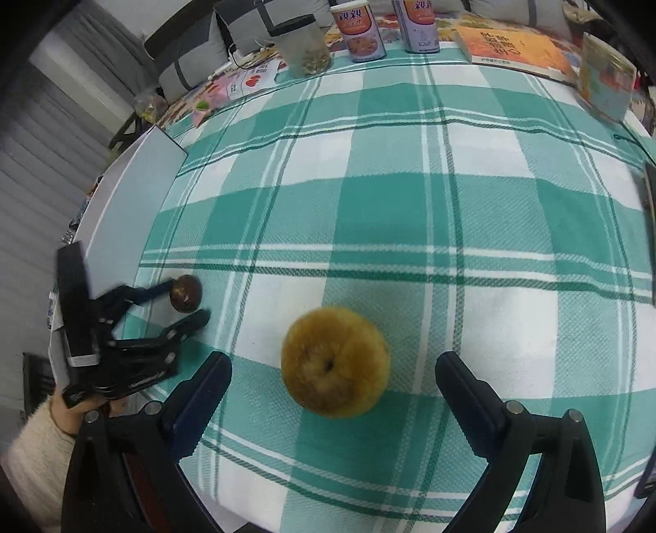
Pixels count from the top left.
From the camera, how far is pixel x=360, y=267?
a. 19 cm
b. 9 cm
=> a.
From the camera, how far is pixel x=363, y=315?
a. 31 cm
b. 18 cm
=> b.
From the camera, how far is pixel x=416, y=435?
a. 14 cm
b. 7 cm
c. 28 cm
=> a.
